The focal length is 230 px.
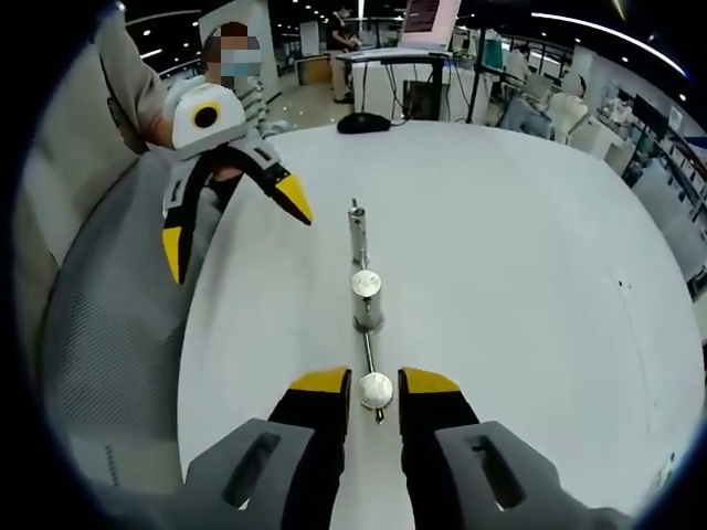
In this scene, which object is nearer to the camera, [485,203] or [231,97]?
[231,97]

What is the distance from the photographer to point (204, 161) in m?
0.175

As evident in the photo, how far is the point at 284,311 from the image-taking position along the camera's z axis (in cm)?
20.6

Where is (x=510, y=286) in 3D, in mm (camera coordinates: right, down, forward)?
(149, 19, 210)

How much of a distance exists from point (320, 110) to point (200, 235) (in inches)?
129.87

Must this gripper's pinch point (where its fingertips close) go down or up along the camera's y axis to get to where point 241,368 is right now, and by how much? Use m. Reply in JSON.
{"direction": "down", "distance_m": 0.028}

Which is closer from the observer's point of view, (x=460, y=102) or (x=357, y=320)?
(x=357, y=320)

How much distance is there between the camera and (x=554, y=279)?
0.210 meters

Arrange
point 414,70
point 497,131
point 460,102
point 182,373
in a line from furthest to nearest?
1. point 460,102
2. point 414,70
3. point 497,131
4. point 182,373

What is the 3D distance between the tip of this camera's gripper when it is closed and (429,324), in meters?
0.085

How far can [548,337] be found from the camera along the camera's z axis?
174 millimetres

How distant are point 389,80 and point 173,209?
2037 mm

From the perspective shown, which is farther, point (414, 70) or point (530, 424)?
point (414, 70)

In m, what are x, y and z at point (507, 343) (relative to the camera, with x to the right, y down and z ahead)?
(0.127, 0.069, 0.176)

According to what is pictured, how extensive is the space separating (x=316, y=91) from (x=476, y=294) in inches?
196.10

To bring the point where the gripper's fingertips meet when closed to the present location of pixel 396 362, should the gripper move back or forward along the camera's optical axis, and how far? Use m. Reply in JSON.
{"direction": "forward", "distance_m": 0.051}

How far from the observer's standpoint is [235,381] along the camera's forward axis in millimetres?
166

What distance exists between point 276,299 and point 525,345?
0.791ft

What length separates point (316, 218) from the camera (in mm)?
275

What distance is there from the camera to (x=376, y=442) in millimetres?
139

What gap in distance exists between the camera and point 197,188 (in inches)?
6.85

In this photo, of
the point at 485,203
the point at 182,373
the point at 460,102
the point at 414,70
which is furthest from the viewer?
the point at 460,102

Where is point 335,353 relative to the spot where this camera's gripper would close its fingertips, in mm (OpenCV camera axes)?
(-30, 9, 57)

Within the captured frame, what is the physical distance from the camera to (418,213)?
0.273m

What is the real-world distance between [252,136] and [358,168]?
180mm

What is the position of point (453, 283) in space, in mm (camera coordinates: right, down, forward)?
(83, 15, 216)

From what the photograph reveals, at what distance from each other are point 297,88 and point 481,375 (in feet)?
18.919
